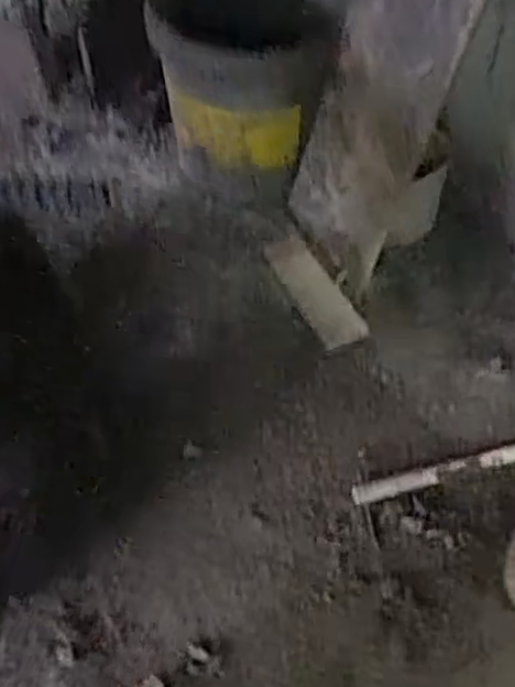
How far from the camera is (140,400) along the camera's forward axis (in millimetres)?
1152

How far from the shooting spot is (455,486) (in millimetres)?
1069

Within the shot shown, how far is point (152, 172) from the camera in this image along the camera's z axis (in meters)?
1.438

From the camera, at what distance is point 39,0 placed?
4.390 ft

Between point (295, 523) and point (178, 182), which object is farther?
point (178, 182)

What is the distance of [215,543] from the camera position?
1054 millimetres

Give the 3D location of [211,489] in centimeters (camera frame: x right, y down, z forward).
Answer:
(-5.9, 19.3, 109.7)

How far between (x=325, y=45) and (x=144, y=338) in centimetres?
49.0

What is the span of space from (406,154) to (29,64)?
2.371ft

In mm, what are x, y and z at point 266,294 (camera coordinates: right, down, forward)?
(15, -77, 1272)

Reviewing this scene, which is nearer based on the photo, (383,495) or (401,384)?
(383,495)

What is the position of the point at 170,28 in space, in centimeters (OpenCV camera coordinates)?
(-12.5, -44.9, 114.1)

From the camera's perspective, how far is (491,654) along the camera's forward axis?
984 millimetres

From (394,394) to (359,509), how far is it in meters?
0.197

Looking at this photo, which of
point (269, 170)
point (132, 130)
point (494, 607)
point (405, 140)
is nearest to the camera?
point (494, 607)

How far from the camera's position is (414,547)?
1.044m

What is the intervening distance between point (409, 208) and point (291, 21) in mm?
338

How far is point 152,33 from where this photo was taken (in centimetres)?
115.9

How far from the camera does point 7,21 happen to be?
1370 mm

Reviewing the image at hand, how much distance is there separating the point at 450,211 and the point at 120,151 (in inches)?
23.19

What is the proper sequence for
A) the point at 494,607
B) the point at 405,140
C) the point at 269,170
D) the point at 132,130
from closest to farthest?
the point at 494,607, the point at 405,140, the point at 269,170, the point at 132,130

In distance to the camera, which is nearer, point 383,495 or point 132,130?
point 383,495

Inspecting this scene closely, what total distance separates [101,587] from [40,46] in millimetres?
927
